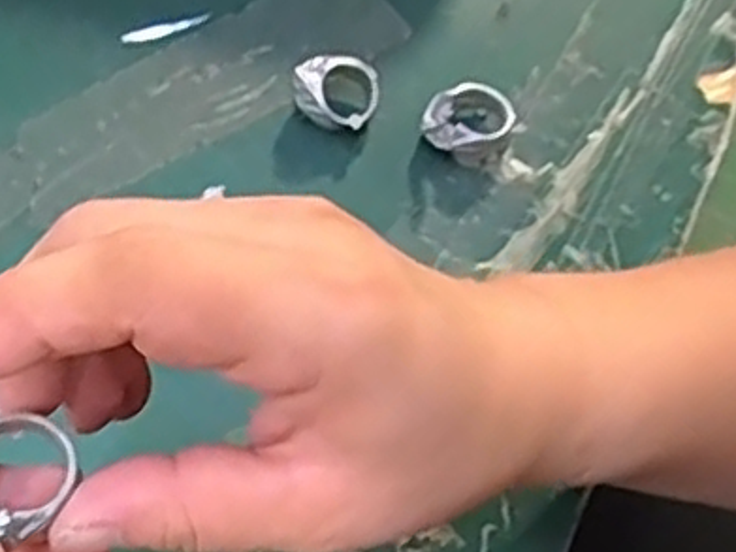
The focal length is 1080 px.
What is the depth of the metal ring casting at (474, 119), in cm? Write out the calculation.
Endpoints: (421, 120), (517, 119)
True size ≈ 3.2 cm
Size in pixels = √((517 − 421)² + (120 − 119)²) = 96 px
Distance = focal length × true size / size in pixels = 1080 × 3.2 / 96 = 36.0 cm
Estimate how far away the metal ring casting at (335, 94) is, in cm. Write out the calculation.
Endpoints: (292, 94), (380, 94)
True size ≈ 2.9 cm
Size in pixels = 380 − 292 = 88 px
Distance = focal length × true size / size in pixels = 1080 × 2.9 / 88 = 35.6 cm
